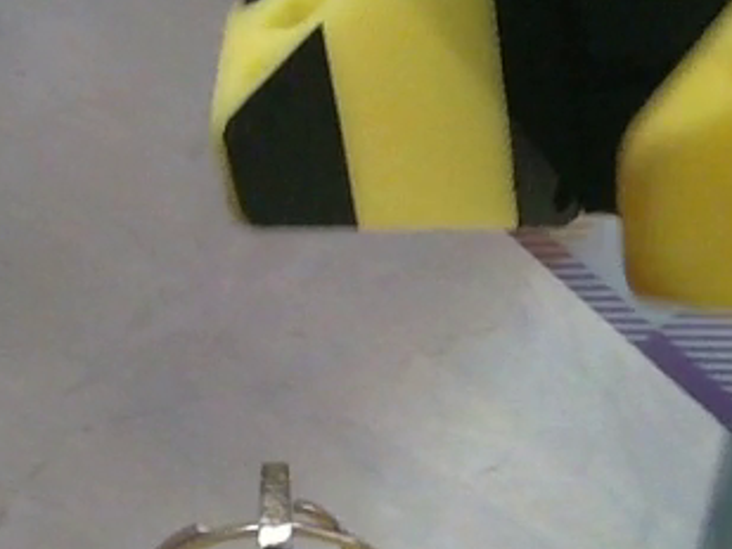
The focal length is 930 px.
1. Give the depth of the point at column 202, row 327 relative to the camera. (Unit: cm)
39.5 centimetres
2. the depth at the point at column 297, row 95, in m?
0.122 metres
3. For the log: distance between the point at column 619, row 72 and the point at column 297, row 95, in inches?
2.6 inches
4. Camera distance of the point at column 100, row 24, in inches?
21.1 inches
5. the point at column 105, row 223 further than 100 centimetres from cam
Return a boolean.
false
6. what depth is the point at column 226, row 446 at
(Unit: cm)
35.3 centimetres
